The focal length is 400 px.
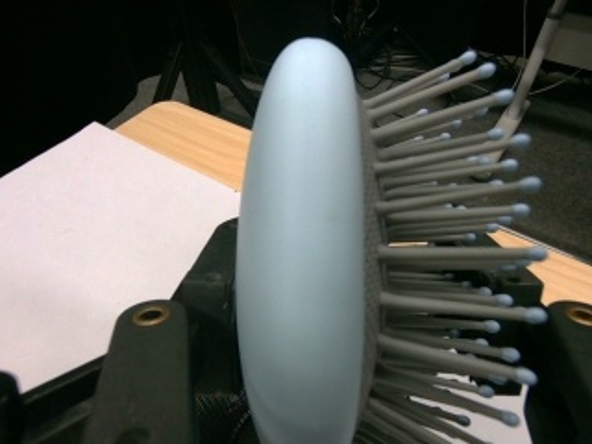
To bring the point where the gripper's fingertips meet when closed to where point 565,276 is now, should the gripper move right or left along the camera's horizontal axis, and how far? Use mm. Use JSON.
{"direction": "right", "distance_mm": 204}

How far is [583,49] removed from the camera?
3.912 ft

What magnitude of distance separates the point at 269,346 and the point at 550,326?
4.9cm

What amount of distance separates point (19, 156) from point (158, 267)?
1.008 metres

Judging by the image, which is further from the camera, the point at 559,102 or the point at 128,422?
the point at 559,102

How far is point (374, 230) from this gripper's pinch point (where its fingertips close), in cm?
3.7

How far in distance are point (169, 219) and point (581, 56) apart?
1.417 meters

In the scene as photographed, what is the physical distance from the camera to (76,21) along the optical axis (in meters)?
1.079

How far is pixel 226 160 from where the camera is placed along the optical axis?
16.84 inches

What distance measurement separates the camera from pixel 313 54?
69mm

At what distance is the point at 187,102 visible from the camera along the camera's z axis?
160.8 centimetres

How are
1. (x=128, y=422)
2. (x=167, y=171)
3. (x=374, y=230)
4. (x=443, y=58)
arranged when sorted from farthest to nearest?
(x=443, y=58)
(x=167, y=171)
(x=374, y=230)
(x=128, y=422)

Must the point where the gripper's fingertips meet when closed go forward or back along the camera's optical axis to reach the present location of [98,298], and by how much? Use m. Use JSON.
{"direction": "forward", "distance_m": 0.184}

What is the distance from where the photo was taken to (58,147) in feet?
1.361

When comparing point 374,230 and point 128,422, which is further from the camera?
point 374,230

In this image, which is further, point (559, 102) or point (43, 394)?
point (559, 102)

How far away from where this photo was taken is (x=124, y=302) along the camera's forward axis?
293 mm

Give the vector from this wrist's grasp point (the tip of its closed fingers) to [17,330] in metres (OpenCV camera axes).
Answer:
(-0.204, 0.068, 0.169)

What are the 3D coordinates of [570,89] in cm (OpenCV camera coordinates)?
(111.9, -53.9, 158.5)

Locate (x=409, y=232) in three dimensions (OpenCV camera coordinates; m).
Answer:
(0.024, 0.002, 0.085)

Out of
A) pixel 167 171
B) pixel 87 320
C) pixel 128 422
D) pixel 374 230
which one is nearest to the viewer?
pixel 128 422

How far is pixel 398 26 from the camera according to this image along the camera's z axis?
5.550ft

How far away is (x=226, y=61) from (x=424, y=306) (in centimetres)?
147.2

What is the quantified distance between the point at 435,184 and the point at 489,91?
1.748 m

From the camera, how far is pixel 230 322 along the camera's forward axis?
7.6 cm

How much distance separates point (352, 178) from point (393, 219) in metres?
0.024

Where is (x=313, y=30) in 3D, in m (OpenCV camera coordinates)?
(0.063, -0.678, 1.415)
